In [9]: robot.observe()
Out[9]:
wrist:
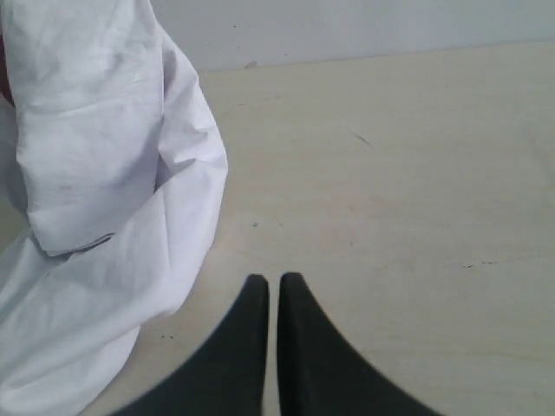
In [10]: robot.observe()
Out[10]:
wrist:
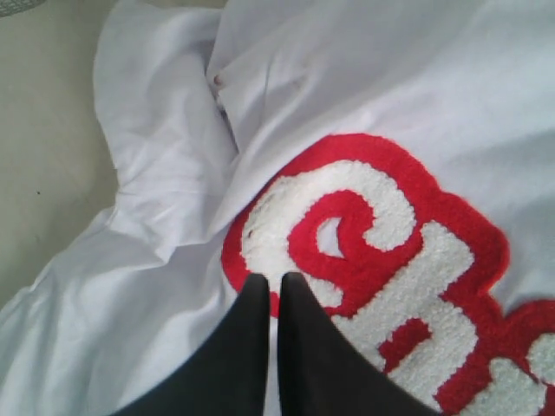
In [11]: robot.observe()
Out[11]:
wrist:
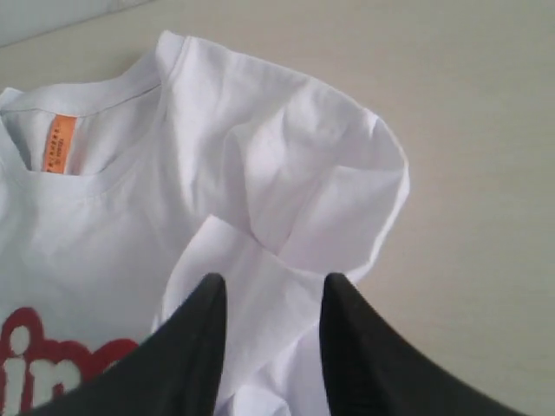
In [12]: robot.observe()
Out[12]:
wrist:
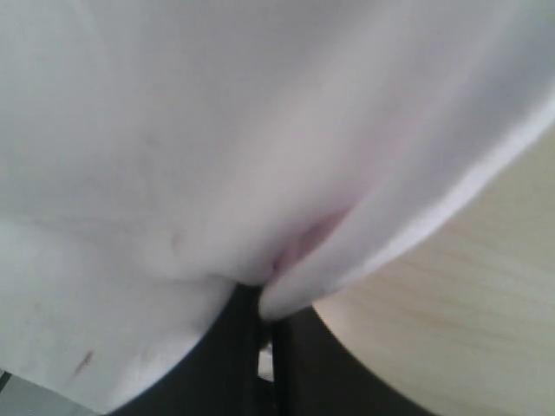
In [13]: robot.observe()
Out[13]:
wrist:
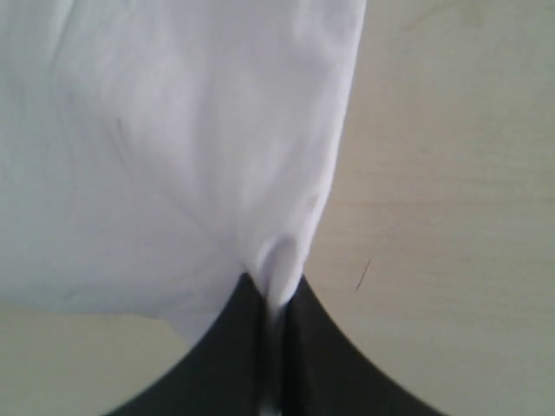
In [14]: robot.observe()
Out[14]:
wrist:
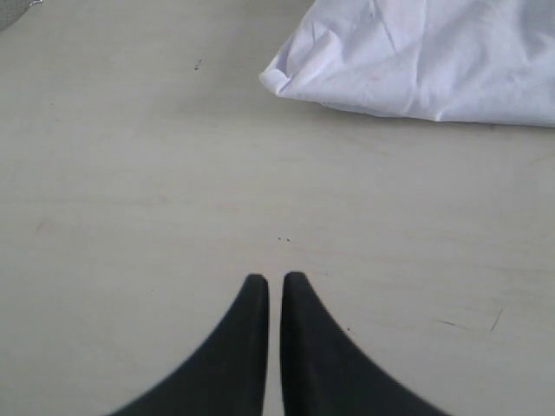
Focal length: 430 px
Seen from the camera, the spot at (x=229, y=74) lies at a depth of 39.0cm.
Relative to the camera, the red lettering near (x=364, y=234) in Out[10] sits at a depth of 17.0cm.
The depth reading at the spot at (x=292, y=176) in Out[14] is 32.9cm.
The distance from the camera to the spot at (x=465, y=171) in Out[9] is 39.7cm.
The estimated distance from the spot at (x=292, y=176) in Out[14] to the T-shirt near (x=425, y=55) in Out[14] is 12.5cm.
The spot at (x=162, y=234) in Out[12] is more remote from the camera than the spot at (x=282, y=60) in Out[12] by 3.3cm.
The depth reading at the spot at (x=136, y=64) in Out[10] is 18.8cm.
